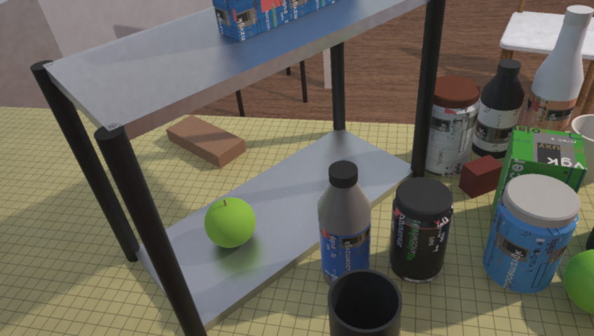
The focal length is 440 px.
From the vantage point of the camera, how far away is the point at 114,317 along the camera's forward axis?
0.532 metres

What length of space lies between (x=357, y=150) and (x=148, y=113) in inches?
17.48

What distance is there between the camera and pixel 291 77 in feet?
9.366

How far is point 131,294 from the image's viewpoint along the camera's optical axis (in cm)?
55.7

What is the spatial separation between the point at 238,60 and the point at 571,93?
473mm

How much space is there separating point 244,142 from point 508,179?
1.394ft

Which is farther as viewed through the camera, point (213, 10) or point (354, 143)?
point (354, 143)

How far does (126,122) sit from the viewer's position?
12.94 inches

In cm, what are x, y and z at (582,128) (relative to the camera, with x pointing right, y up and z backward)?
(42.3, 5.9, -65.1)

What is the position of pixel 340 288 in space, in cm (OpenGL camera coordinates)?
(4.2, -11.7, -42.6)

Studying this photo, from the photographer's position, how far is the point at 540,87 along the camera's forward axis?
0.613 metres

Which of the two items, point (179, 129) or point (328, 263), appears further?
point (179, 129)

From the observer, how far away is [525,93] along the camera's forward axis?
2.461 m

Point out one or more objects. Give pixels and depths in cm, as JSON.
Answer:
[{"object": "jar", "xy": [452, 124], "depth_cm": 61.1}, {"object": "box", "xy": [206, 141], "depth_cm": 76.4}, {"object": "bottle", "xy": [560, 75], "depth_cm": 59.0}, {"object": "block", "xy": [480, 176], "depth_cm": 61.2}]

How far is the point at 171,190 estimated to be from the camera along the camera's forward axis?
708mm

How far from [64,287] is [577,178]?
632mm

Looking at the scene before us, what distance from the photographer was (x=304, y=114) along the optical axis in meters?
2.491

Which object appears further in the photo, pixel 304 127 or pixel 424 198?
pixel 304 127
